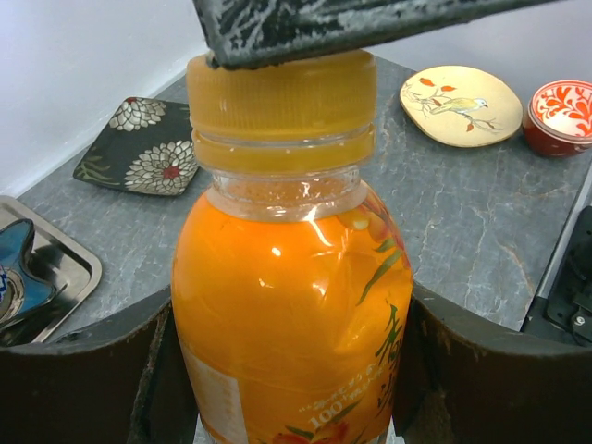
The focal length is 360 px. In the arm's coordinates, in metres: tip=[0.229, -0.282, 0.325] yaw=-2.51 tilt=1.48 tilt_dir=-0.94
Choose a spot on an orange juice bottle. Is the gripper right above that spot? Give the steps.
Orange juice bottle: at (292, 270)
Going straight down, the gripper lands at: (312, 395)
Error right in the picture ≈ 0.003 m
Error up in the picture ≈ -0.037 m (as if seen from straight overhead; perspective puts the point's pixel above the landing spot)
Picture right, in the arm's axes = (cos(yaw), sin(yaw)) = (cos(-2.51), sin(-2.51)) = (-0.807, -0.590)
Picture up, in the arm's axes = (-sin(yaw), cos(yaw)) = (0.590, -0.807)
Move = error right * picture right + error up * picture up = 0.003 * (-0.807, -0.590) + (-0.037) * (0.590, -0.807) = (-0.024, 0.028) m
Goal = tip + move = (0.229, -0.282) + (-0.024, 0.028) = (0.205, -0.254) m
Length of the move = sqrt((-0.024)^2 + 0.028^2) = 0.037 m
Lined up (within 0.02 m)? 0.037 >= 0.02, so no
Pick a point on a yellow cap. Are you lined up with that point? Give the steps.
Yellow cap: at (250, 113)
Going straight down, the gripper lands at: (312, 395)
Error right in the picture ≈ -0.003 m
Error up in the picture ≈ -0.018 m (as if seen from straight overhead; perspective puts the point's pixel above the landing spot)
Picture right, in the arm's axes = (cos(yaw), sin(yaw)) = (cos(-2.51), sin(-2.51)) = (-0.807, -0.590)
Picture up, in the arm's axes = (-sin(yaw), cos(yaw)) = (0.590, -0.807)
Move = error right * picture right + error up * picture up = -0.003 * (-0.807, -0.590) + (-0.018) * (0.590, -0.807) = (-0.008, 0.016) m
Goal = tip + move = (0.229, -0.282) + (-0.008, 0.016) = (0.221, -0.266) m
Length of the move = sqrt((-0.008)^2 + 0.016^2) = 0.018 m
Lined up (within 0.02 m)? 0.018 < 0.02, so yes
